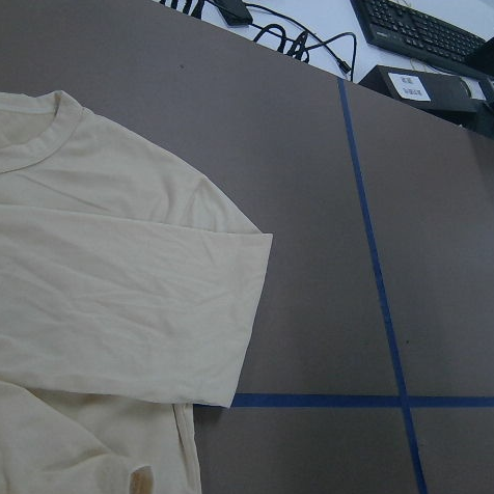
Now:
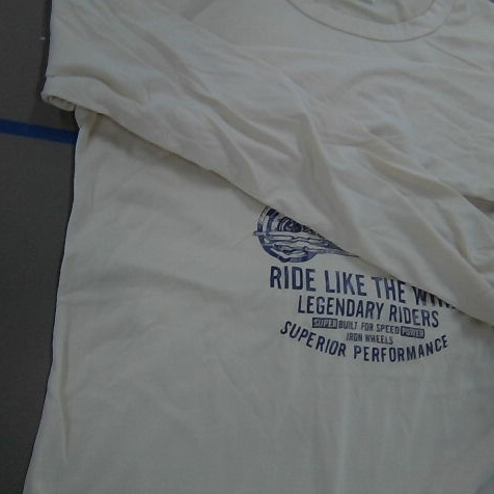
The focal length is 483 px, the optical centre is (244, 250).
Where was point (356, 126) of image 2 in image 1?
out of view
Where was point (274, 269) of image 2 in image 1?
out of view
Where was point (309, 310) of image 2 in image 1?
out of view
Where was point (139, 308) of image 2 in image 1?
out of view
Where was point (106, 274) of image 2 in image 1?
out of view
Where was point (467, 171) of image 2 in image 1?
[46, 352]
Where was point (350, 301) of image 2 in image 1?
out of view
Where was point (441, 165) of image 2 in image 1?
[4, 348]
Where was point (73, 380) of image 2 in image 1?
out of view
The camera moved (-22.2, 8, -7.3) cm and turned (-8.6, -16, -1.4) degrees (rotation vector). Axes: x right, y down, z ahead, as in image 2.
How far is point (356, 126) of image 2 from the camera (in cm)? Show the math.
In image 1: out of view, so can't triangulate
Depth ≈ 38.6 cm
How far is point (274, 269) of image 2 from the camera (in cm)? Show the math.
In image 1: out of view, so can't triangulate
Depth ≈ 33.9 cm
